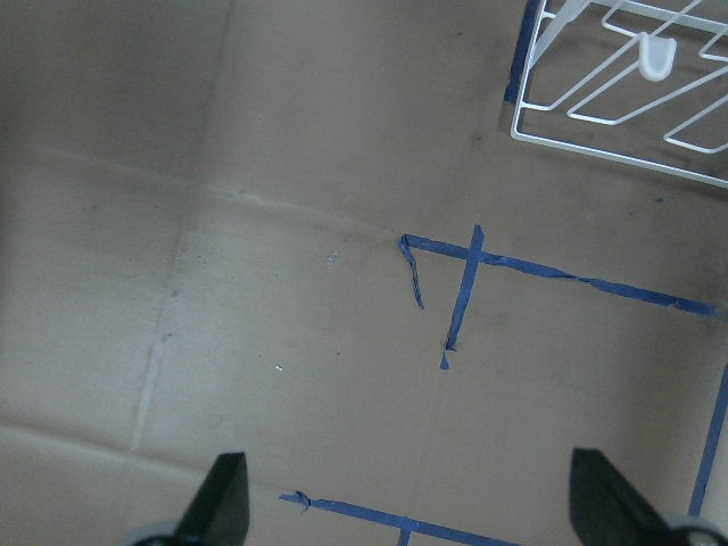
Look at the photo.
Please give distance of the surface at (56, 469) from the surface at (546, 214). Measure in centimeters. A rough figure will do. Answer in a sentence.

The direct distance between the surface at (56, 469) and the surface at (546, 214) works out to 49 centimeters.

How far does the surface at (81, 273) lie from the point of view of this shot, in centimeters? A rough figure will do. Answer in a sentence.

The surface at (81, 273) appears at a camera distance of 46 centimeters.

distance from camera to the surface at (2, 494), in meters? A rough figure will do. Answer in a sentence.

Along the camera's viewing axis, the surface at (2, 494) is 0.46 meters out.

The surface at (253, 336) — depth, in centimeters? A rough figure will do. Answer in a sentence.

The camera sees the surface at (253, 336) at a depth of 46 centimeters.

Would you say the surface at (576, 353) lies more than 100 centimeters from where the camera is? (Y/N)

N

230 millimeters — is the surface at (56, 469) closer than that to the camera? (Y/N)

N

